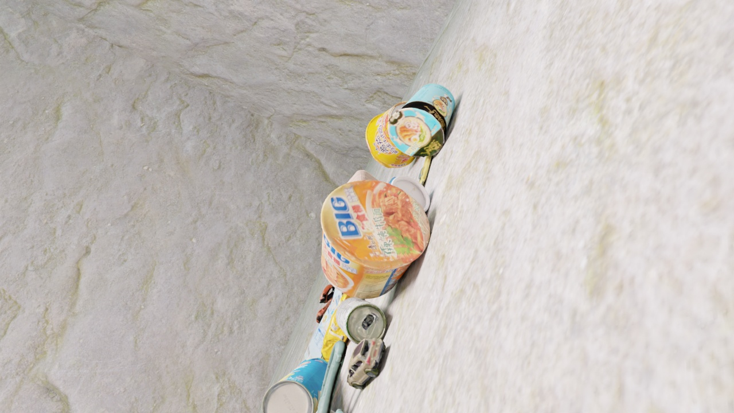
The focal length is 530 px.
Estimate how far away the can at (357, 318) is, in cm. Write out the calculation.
Edge pixels: (336, 320), (386, 320)
True span: about 7.2 cm
Apparent span = 386 - 336 = 50 px
Distance from the camera = focal length * true span / apparent span = 530 * 7.2 / 50 = 76.3 cm
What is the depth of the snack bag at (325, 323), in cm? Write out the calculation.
Edge pixels: (340, 291), (315, 358)
True span: about 15.5 cm
Apparent span = sqrt((340 - 315)^2 + (358 - 291)^2) = 72 px
Distance from the camera = focal length * true span / apparent span = 530 * 15.5 / 72 = 114.1 cm
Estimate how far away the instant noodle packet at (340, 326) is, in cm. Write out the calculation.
Edge pixels: (354, 297), (326, 360)
True span: about 12.8 cm
Apparent span = sqrt((354 - 326)^2 + (360 - 297)^2) = 69 px
Distance from the camera = focal length * true span / apparent span = 530 * 12.8 / 69 = 98.3 cm
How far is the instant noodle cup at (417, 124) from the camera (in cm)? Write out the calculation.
Edge pixels: (424, 85), (424, 157)
True span: about 13.6 cm
Apparent span = 157 - 85 = 72 px
Distance from the camera = focal length * true span / apparent span = 530 * 13.6 / 72 = 100.1 cm
